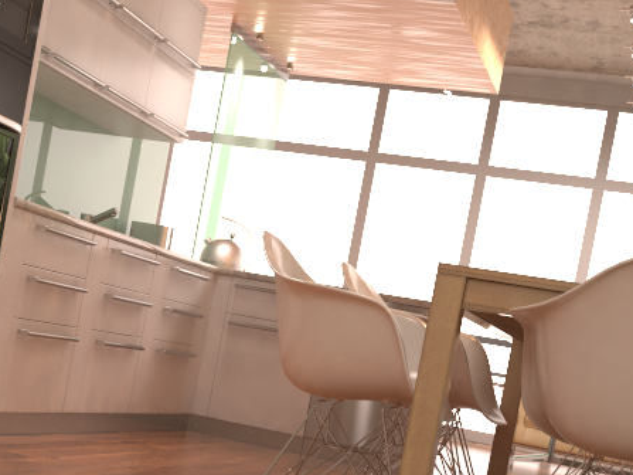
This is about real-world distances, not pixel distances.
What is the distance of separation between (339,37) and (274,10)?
0.59 meters

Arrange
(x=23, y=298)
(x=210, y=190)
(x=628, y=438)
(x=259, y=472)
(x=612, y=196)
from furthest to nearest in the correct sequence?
(x=612, y=196) > (x=210, y=190) > (x=259, y=472) > (x=23, y=298) > (x=628, y=438)

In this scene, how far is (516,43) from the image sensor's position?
36.1 ft

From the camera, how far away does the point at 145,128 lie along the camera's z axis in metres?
6.57

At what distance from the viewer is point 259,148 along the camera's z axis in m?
9.47

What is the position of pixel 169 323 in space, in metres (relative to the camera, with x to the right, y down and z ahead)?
(-0.73, 0.43, 6.20)

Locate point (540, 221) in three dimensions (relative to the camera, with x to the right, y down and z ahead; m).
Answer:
(1.96, -0.12, 11.50)

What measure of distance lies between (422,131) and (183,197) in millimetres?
2395

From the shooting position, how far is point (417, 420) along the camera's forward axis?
3226 millimetres

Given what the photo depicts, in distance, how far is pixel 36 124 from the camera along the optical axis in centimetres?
606

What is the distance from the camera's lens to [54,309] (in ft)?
16.3

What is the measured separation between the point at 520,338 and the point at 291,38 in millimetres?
4510

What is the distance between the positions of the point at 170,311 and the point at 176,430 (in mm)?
805

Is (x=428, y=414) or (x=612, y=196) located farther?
(x=612, y=196)

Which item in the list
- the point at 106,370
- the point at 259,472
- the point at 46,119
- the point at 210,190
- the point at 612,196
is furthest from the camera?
the point at 612,196

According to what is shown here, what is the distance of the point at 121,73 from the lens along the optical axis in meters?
6.02

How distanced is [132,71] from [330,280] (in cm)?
597

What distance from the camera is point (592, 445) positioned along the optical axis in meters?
2.92

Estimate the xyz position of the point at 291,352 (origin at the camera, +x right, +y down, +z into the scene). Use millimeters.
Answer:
(-71, 321, 3508)

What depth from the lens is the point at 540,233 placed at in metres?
11.5

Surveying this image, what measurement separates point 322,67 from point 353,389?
6235mm

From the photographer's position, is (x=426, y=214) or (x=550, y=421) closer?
(x=550, y=421)

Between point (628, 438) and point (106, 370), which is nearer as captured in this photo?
point (628, 438)
